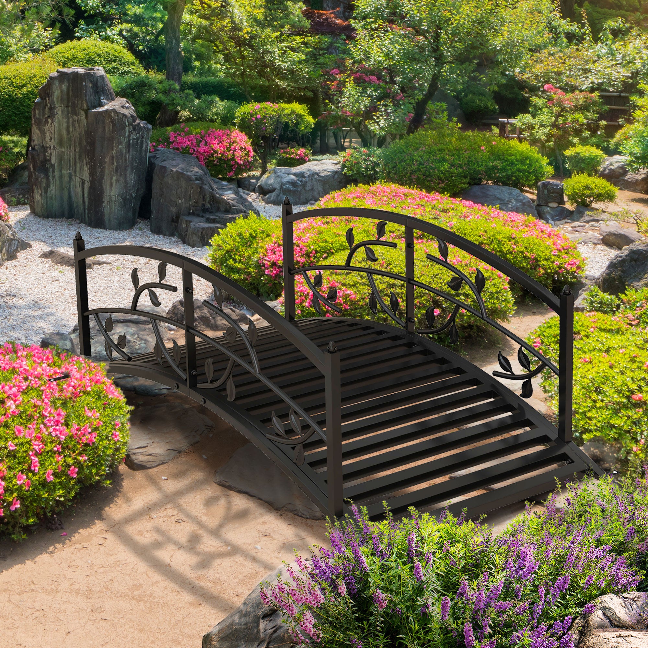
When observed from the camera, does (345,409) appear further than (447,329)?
No

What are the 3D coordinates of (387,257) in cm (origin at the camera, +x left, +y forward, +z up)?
(-62, 673, 66)

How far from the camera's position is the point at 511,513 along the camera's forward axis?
3.51 metres

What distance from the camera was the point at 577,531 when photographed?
95.3 inches

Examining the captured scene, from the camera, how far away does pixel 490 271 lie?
6.56 m

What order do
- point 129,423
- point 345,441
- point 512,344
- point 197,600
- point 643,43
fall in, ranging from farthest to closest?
point 643,43 → point 512,344 → point 129,423 → point 345,441 → point 197,600

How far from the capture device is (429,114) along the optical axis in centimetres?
1695

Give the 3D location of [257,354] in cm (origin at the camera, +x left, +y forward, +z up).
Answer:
(47, 487, -22)

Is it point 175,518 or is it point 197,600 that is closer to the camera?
point 197,600

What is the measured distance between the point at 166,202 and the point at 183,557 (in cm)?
788

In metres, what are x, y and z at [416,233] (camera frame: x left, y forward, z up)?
(-1.13, 8.32, 1.09)

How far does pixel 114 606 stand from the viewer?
3.13 m

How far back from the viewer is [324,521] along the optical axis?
3777 millimetres

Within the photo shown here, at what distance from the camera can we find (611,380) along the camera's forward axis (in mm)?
4254

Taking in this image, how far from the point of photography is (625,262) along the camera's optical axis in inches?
262

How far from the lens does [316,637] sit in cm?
214

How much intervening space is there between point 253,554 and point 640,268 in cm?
488

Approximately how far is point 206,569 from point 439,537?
147 centimetres

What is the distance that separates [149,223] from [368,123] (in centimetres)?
690

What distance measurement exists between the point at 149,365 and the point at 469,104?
68.3ft

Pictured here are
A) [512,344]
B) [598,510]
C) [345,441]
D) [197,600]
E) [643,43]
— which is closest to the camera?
[598,510]

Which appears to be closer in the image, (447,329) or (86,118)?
(447,329)

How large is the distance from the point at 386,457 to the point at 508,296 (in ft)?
11.0
